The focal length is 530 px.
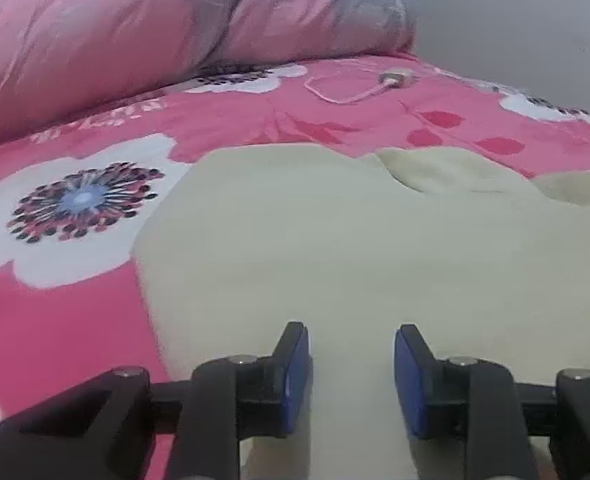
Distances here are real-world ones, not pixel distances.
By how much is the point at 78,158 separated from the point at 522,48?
1.495 meters

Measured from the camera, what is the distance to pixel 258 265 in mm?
194

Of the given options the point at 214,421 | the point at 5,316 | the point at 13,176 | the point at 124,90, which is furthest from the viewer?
the point at 124,90

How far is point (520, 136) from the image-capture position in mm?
514

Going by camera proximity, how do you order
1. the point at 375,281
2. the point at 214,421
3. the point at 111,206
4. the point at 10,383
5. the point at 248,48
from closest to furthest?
the point at 214,421 → the point at 375,281 → the point at 10,383 → the point at 111,206 → the point at 248,48

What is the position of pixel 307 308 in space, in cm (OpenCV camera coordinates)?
(0.4, 2.2, 17.0)

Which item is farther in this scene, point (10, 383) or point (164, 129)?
point (164, 129)

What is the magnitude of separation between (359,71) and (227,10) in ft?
0.726

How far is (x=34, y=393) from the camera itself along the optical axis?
0.221 meters

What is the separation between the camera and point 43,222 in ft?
1.242

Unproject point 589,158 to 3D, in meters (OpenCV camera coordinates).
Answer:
(0.288, -0.079, 0.456)

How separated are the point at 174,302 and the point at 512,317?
12.2cm

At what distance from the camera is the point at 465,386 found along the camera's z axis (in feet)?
0.325

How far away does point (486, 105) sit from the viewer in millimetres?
615

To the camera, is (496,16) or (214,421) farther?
(496,16)

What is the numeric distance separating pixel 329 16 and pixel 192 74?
0.851 feet

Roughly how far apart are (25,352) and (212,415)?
209 millimetres

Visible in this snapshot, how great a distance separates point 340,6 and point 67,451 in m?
0.884

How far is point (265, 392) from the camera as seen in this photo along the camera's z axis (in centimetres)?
10.3

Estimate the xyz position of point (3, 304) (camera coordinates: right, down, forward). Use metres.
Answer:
(-0.179, 0.040, 0.285)

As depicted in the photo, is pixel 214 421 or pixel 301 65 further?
pixel 301 65

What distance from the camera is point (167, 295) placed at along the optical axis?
204 mm

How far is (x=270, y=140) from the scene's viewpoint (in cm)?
51.3
